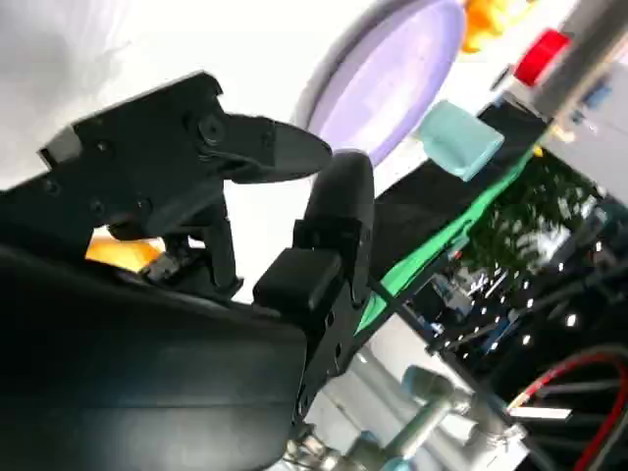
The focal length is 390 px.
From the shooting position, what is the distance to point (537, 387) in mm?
4867

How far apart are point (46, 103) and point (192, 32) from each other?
7.2 cm

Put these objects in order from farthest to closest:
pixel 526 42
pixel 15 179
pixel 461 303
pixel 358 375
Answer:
pixel 461 303 > pixel 358 375 > pixel 526 42 > pixel 15 179

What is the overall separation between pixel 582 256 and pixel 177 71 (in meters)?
5.44

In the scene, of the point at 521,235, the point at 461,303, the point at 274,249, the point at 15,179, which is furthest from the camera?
the point at 461,303

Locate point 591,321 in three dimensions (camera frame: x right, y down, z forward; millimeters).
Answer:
(3373, 1003, 4637)

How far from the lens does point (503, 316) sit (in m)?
5.12

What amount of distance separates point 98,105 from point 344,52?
0.573 ft

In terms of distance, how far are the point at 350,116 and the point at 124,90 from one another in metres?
0.22

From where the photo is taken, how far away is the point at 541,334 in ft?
16.15

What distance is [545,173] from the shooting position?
378.7 cm

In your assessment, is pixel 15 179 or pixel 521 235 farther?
pixel 521 235

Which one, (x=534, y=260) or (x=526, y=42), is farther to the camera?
(x=534, y=260)

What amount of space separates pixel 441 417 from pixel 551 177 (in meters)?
3.38

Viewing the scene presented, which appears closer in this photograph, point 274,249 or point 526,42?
point 274,249

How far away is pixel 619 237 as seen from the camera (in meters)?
4.30

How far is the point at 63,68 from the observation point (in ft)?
0.50

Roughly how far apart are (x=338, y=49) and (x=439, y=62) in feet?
0.52

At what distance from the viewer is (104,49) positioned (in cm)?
15.8

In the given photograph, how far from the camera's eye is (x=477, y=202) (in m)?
1.05

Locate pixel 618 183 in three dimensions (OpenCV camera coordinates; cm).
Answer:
(178.5, -33.1, 223.2)

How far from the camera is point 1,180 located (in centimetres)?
16.7

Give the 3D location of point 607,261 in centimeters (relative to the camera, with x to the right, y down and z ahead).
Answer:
(341.6, 26.0, 442.9)
